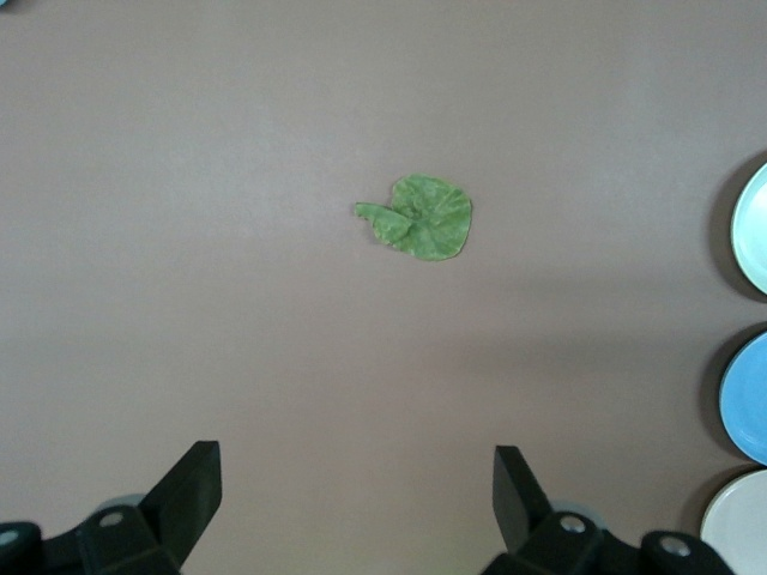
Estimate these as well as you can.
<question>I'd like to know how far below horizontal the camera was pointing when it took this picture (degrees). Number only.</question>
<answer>82</answer>
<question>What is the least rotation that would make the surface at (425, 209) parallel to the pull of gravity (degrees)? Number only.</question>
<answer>87</answer>
